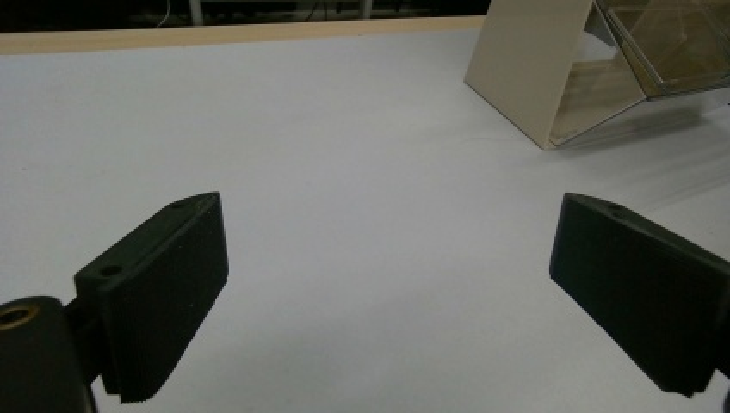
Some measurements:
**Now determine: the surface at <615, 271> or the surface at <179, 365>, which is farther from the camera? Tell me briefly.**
The surface at <179, 365>, I'd say.

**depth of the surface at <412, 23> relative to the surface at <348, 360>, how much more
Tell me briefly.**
About 0.338 m further away.

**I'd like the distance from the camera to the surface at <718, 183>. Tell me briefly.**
It's about 0.353 m away.

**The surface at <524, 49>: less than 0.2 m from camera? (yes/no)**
No.

